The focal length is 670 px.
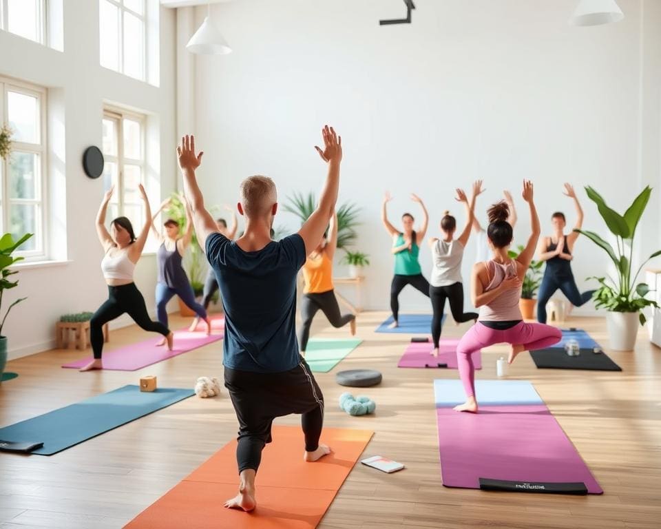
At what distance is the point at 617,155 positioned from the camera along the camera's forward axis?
8.12m

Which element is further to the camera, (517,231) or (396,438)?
(517,231)

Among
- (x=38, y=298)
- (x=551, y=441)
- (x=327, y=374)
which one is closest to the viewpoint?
(x=551, y=441)

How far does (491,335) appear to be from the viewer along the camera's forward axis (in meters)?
3.94

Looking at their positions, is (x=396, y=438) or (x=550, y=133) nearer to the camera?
(x=396, y=438)

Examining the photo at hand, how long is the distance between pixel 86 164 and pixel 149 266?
181 cm

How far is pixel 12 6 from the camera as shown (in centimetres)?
615

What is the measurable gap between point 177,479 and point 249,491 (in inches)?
22.4

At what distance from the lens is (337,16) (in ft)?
28.8

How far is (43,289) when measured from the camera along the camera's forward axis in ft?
20.8

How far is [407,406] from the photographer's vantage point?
170 inches

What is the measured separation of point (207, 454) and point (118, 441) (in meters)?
0.58

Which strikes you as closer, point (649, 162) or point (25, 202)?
point (25, 202)

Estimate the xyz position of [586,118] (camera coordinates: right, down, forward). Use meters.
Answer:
(3.13, -1.78, 8.20)

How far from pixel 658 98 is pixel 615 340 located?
11.2ft

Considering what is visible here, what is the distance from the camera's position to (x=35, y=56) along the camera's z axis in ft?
20.2

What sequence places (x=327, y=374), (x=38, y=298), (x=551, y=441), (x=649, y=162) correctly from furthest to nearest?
1. (x=649, y=162)
2. (x=38, y=298)
3. (x=327, y=374)
4. (x=551, y=441)

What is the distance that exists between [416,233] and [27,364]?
3.94 meters

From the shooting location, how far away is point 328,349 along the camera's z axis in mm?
6316

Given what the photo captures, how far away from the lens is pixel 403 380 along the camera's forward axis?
198 inches

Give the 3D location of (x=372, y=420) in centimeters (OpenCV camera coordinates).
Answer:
(25, 93, 402)

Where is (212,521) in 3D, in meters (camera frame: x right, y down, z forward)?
(-0.46, 1.00, 2.62)

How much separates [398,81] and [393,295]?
3.02 m
